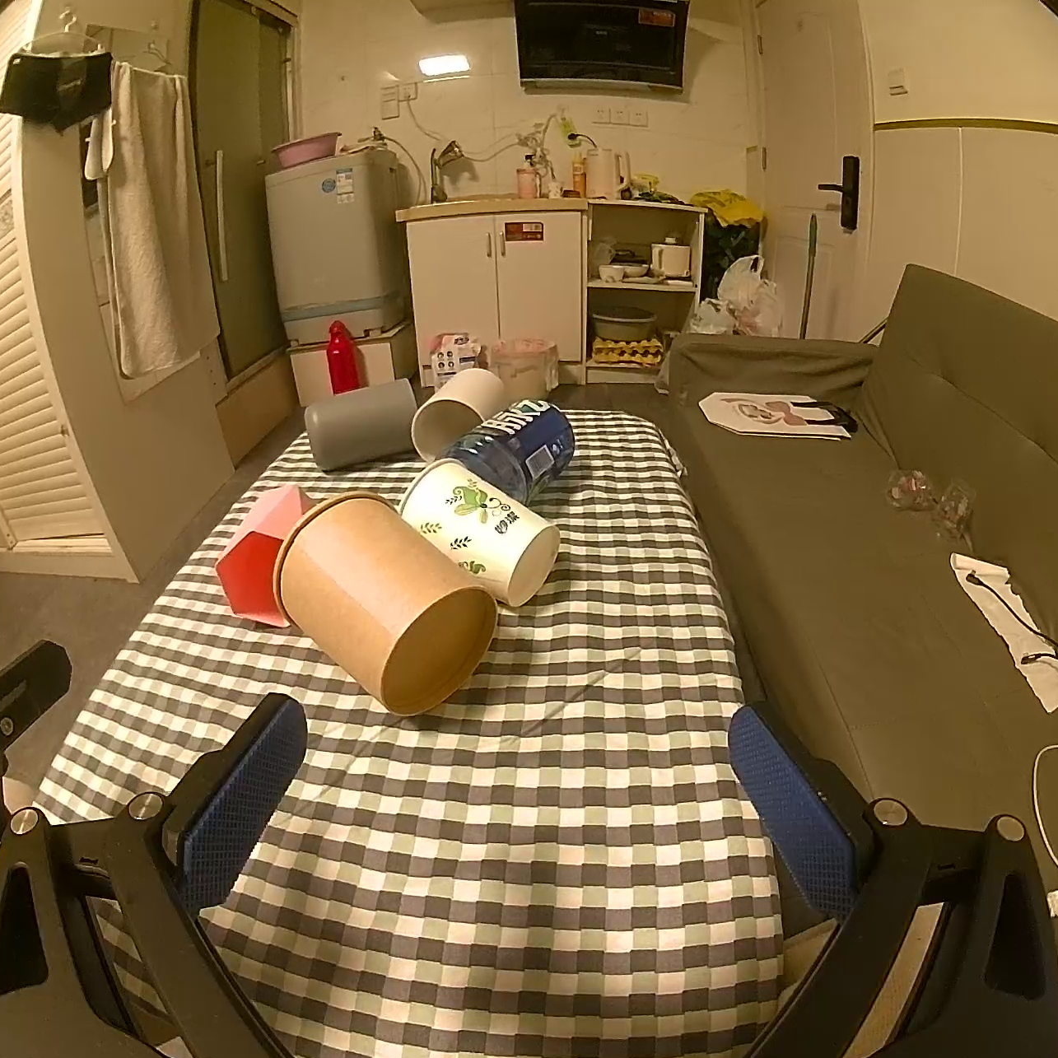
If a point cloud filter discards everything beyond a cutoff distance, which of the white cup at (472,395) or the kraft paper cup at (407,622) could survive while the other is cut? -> The kraft paper cup.
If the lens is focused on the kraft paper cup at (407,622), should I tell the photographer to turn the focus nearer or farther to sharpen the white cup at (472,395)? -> Farther.
